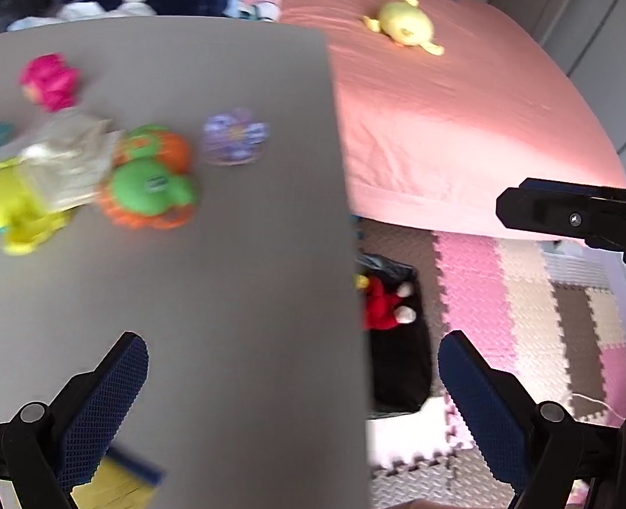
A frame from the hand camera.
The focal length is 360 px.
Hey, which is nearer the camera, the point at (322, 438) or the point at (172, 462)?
point at (172, 462)
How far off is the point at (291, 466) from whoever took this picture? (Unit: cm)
14.5
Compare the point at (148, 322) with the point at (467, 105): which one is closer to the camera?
point at (148, 322)
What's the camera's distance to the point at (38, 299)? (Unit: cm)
14.8
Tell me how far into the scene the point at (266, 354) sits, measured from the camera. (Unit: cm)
16.8
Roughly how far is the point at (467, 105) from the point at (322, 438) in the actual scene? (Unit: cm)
96.0
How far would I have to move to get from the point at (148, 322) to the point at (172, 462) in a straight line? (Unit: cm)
6.9
